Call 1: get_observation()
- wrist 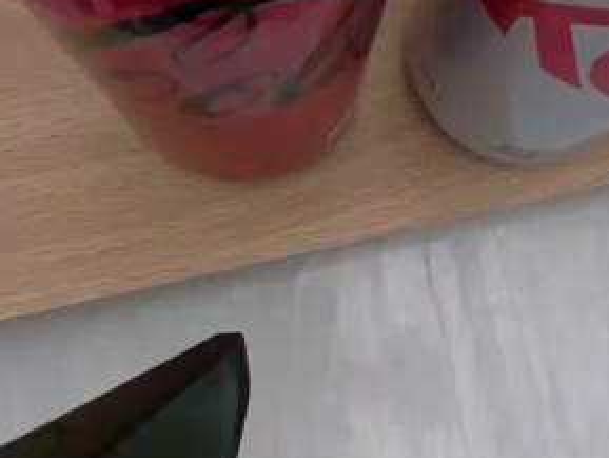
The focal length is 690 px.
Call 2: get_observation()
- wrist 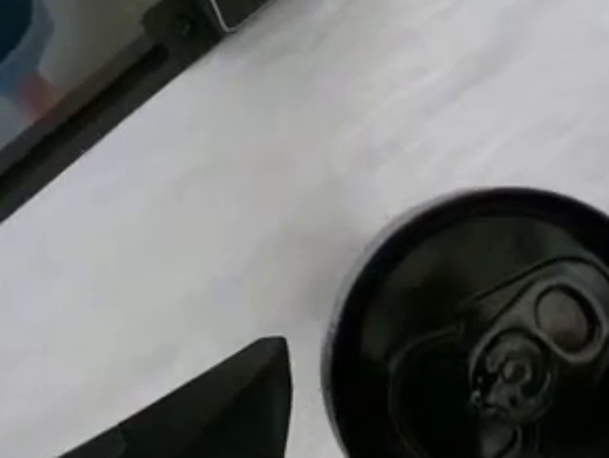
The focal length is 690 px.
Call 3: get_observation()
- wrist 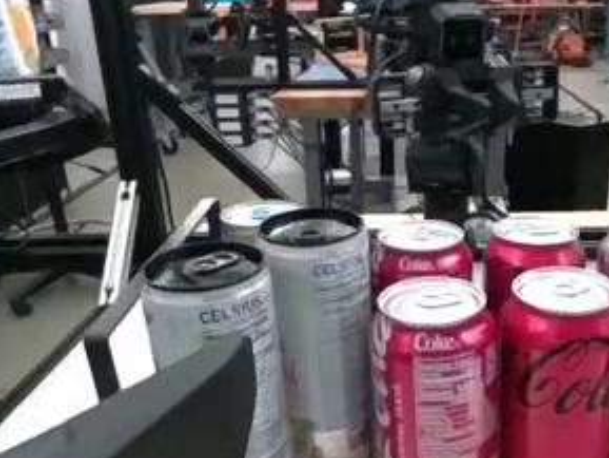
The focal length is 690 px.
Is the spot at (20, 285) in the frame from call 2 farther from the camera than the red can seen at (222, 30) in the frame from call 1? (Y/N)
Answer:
Y
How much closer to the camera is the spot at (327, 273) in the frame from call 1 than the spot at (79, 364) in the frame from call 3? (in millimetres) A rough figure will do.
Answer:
412
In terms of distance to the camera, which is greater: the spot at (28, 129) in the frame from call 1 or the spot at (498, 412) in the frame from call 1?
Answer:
spot at (498, 412) in the frame from call 1
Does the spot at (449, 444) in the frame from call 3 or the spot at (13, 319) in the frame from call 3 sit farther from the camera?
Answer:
spot at (13, 319) in the frame from call 3
